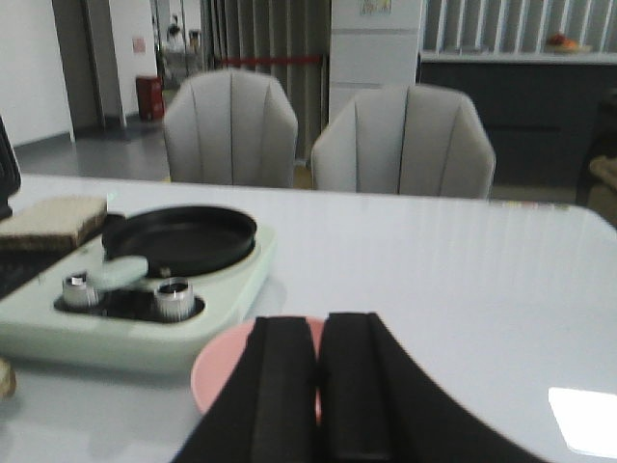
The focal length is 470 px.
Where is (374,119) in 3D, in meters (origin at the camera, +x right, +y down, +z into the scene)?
(0.190, -0.281, 1.318)

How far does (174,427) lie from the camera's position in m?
0.363

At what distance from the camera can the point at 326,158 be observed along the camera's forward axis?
127.7cm

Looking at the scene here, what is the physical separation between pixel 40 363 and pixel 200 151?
1395 mm

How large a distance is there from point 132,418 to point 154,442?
0.034 m

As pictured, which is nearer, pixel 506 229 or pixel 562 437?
pixel 562 437

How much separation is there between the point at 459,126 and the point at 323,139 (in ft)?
1.158

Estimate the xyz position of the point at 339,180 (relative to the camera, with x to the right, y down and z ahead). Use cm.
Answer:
(9.3, -10.9, 130.1)

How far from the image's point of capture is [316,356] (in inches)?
3.96

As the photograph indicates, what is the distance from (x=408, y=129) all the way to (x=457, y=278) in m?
0.796

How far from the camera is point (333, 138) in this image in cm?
128.6

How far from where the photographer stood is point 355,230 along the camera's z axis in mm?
740

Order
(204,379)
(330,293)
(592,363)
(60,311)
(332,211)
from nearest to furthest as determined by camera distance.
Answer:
(204,379)
(60,311)
(592,363)
(330,293)
(332,211)

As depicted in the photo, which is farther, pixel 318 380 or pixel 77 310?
pixel 77 310

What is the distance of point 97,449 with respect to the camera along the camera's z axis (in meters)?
0.343

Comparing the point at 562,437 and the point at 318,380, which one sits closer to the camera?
the point at 318,380

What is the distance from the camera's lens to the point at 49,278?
457 mm

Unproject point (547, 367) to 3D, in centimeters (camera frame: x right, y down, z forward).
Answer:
(22.0, 13.4, 43.7)

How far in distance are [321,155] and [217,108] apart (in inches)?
26.25

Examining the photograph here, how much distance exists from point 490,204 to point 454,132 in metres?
0.447

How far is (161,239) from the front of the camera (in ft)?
1.810

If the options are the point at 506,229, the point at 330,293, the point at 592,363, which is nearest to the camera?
the point at 592,363

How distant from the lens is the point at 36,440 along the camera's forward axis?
1.142 ft
